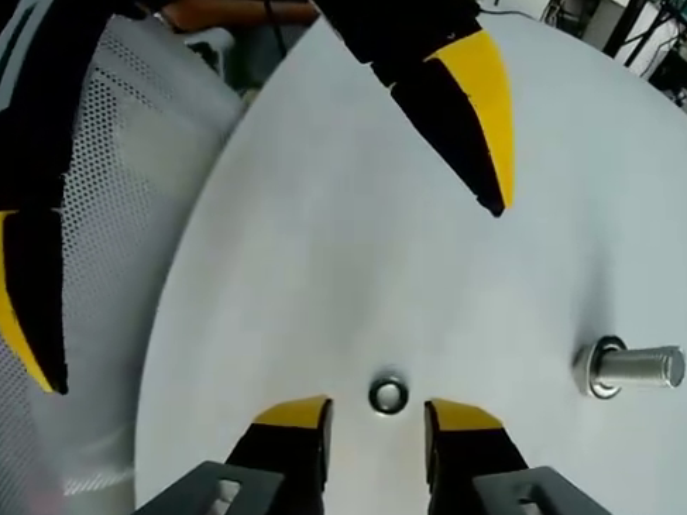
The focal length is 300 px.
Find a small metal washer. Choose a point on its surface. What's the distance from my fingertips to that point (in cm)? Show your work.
Where the fingertips would meet: pixel (373, 407), depth: about 12.5 cm
Small metal washer: pixel (390, 394), depth: about 13.5 cm
Ahead = object depth - fingertip depth = 13.5 - 12.5 = 1.0 cm
Right of the fingertips: about 0.8 cm
Down from the fingertips: about -0.3 cm
Total distance = sqrt(ahead^2 + right^2 + down^2) = sqrt(1.0^2 + 0.8^2 + (-0.3)^2) = 1.3 cm
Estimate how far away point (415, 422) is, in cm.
13.1
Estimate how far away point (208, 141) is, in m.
0.181
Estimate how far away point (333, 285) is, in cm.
15.0
